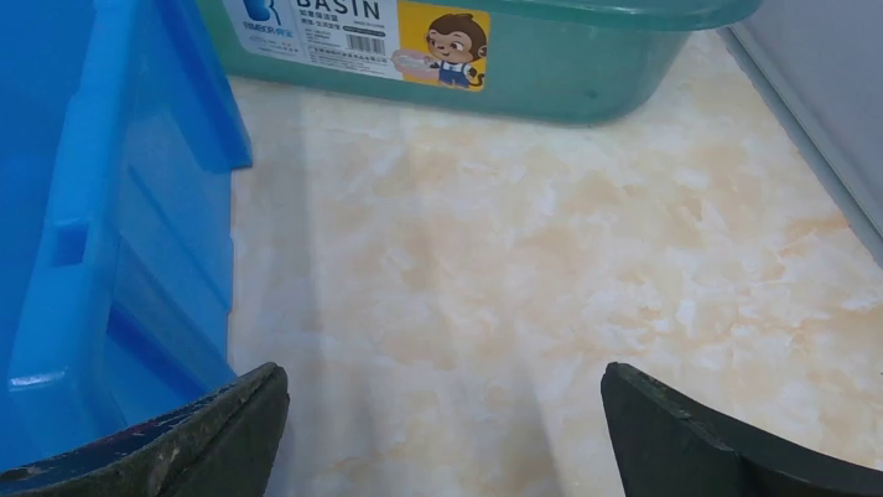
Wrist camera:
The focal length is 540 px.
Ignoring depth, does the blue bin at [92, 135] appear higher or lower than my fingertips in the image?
higher
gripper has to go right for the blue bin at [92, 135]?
no
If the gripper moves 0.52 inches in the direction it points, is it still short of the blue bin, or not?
yes
